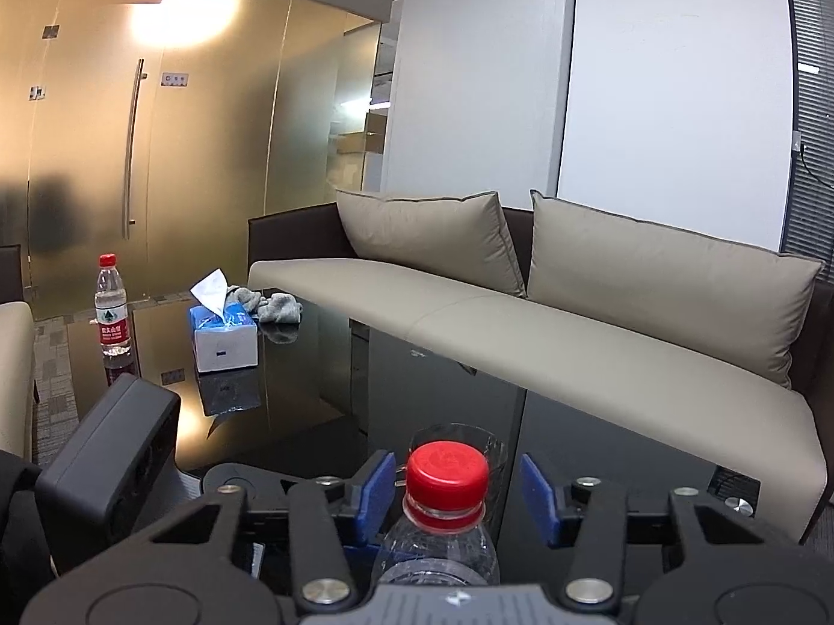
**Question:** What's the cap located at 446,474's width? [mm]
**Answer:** 26

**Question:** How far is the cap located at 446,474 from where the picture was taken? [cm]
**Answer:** 13.8

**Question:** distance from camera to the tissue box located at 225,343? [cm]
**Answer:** 64.1

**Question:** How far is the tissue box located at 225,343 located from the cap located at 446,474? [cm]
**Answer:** 62.5

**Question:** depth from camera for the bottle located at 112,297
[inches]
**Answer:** 24.3

